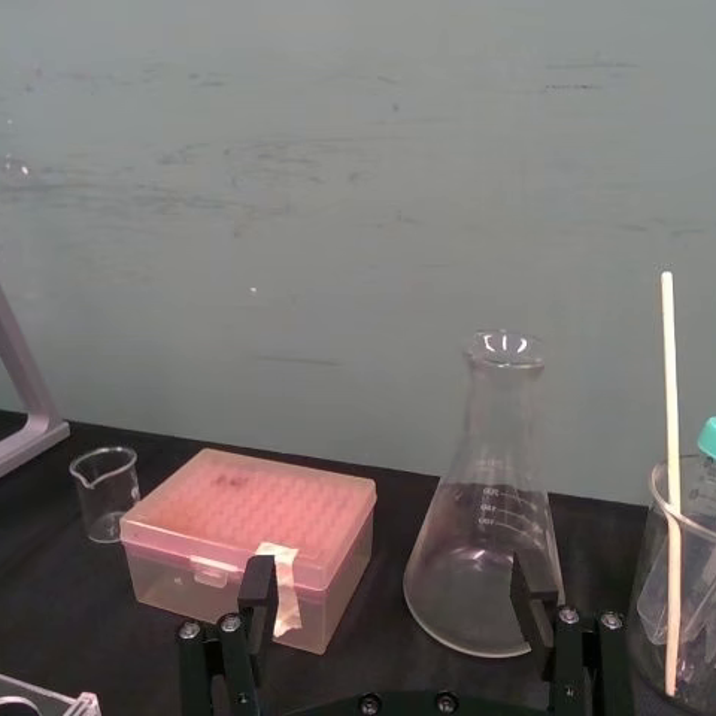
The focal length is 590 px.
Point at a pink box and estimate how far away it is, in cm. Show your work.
Position in the image: (193, 536)
Endpoints: (135, 506), (362, 572)
Apparent size = √((362 − 135)² + (572 − 506)²) = 236 px
Physical size ≈ 12.7 cm
Depth = focal length × physical size ÷ apparent size = 590 × 12.7 ÷ 236 = 31.8 cm
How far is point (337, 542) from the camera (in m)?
0.29
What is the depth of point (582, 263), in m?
0.60
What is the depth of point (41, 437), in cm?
46.8
